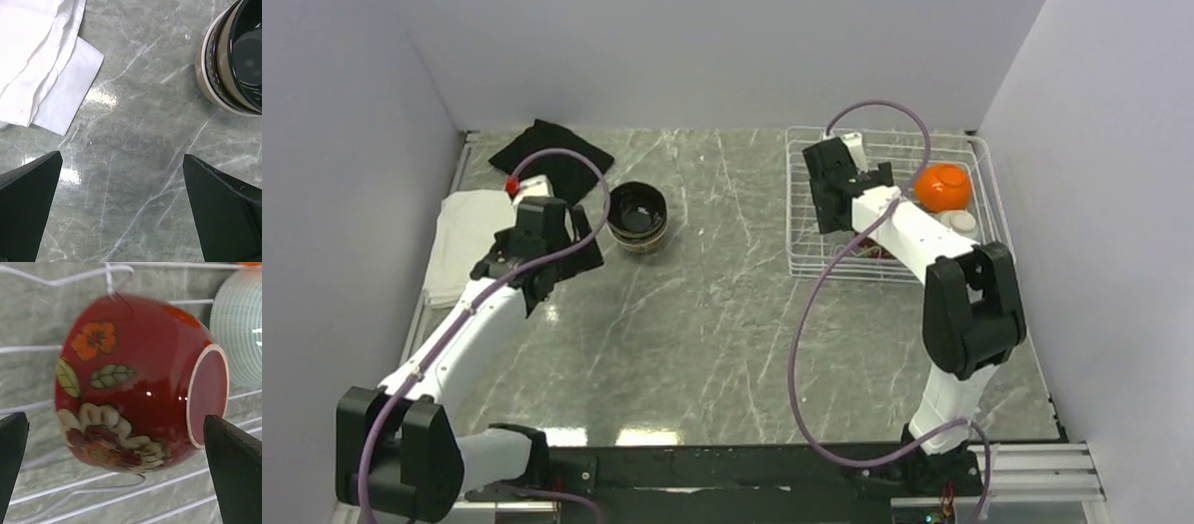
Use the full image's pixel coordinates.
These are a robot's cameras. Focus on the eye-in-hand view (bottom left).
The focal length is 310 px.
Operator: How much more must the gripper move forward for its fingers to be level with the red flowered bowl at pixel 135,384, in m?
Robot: Approximately 0.014 m.
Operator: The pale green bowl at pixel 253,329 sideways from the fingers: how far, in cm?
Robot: Right by 10.9 cm.
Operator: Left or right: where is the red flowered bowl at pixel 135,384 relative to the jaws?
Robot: Right.
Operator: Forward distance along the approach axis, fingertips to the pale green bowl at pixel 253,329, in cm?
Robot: Approximately 11.4 cm.
